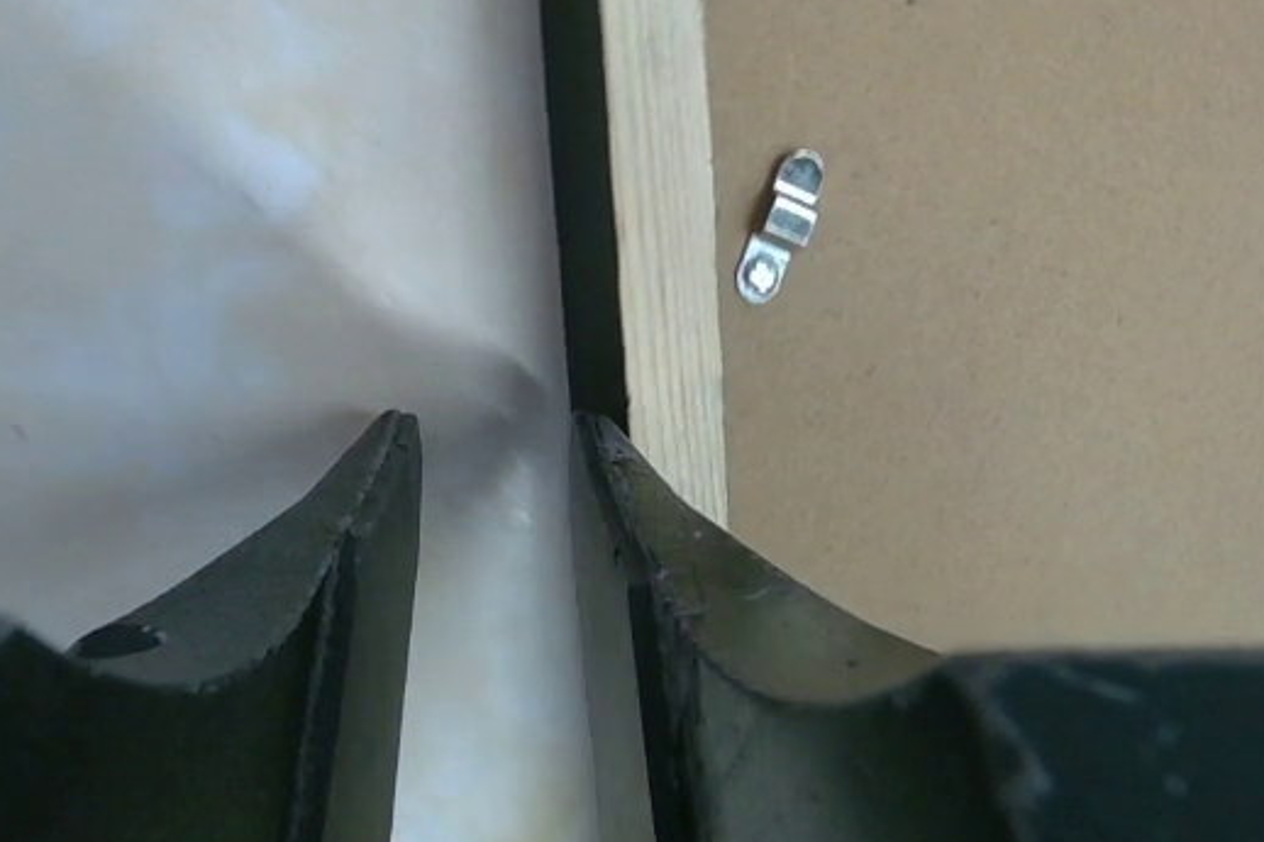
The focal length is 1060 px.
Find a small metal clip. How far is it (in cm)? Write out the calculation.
Position in the image: (784, 235)
Edges: (754, 300), (817, 152)
Span in pixels = sqrt((817 - 754)^2 + (300 - 152)^2) = 161 px
Physical span ≈ 2.5 cm
Distance from the camera = focal length * physical span / span in pixels = 1060 * 2.5 / 161 = 16.5 cm
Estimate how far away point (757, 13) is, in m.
0.155
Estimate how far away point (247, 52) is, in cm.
13.9
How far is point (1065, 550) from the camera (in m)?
0.190
